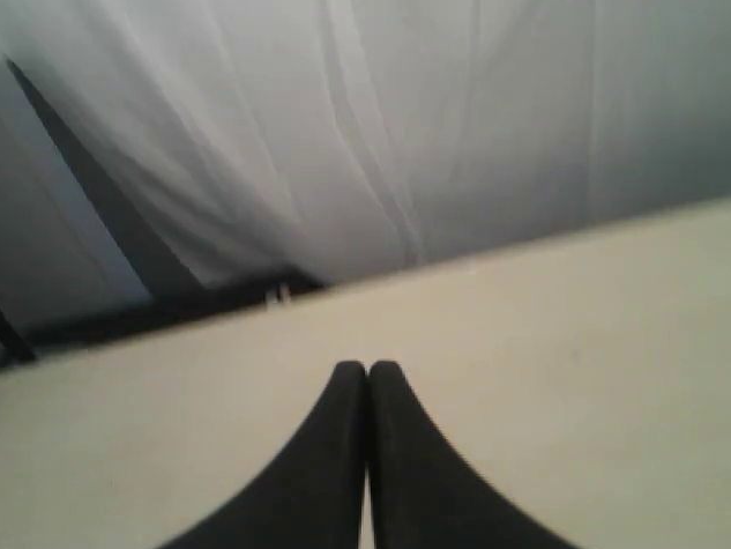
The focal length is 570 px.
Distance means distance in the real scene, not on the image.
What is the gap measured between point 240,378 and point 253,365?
2.0 centimetres

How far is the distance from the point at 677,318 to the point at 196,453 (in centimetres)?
47.3

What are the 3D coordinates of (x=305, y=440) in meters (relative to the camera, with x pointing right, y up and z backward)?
(-0.009, -0.025, -0.086)

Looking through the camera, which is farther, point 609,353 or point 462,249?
point 462,249

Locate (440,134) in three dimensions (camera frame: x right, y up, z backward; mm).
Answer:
(95, 177, -714)

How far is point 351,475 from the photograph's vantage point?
0.079m

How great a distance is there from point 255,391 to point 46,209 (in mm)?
582

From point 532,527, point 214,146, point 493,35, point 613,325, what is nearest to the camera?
point 532,527

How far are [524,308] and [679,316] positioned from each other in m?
0.142

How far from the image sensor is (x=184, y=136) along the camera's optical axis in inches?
27.81

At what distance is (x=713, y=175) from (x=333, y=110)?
53.2cm

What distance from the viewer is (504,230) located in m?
0.832

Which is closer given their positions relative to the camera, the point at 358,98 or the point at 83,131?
the point at 358,98

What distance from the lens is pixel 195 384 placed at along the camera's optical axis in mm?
618

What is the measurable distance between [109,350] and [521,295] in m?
0.489

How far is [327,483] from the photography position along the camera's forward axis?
74 mm

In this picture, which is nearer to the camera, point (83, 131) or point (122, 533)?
point (122, 533)

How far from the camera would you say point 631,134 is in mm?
738

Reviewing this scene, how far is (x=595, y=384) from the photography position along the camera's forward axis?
51.1 centimetres

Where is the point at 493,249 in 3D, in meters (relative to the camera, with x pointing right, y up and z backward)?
(0.193, 0.038, -0.854)

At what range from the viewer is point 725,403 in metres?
0.471

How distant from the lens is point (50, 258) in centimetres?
100.3

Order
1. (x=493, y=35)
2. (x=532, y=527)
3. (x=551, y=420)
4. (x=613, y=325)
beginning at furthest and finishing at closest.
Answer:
1. (x=493, y=35)
2. (x=613, y=325)
3. (x=551, y=420)
4. (x=532, y=527)
